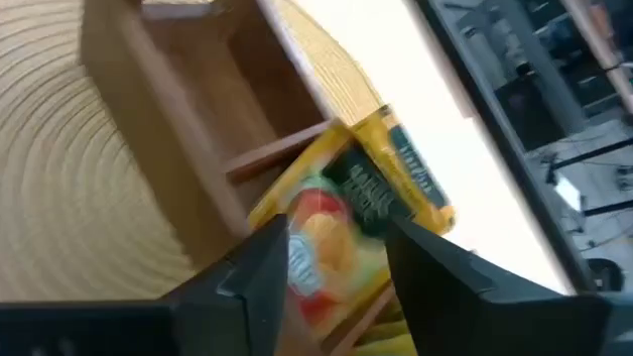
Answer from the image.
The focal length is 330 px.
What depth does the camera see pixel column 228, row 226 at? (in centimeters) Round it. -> 11
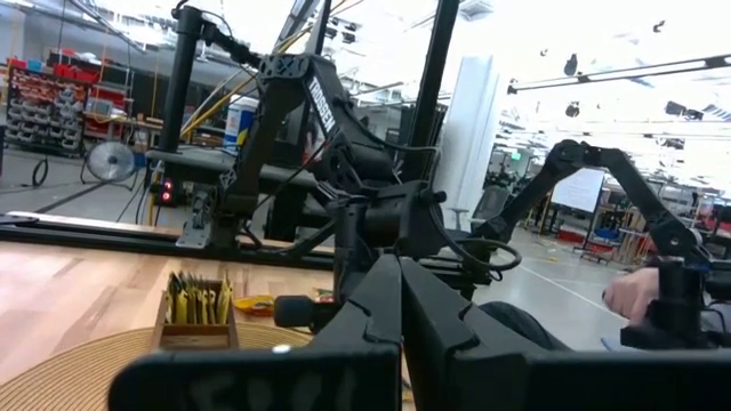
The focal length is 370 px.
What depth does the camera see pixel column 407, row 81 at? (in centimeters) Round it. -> 466
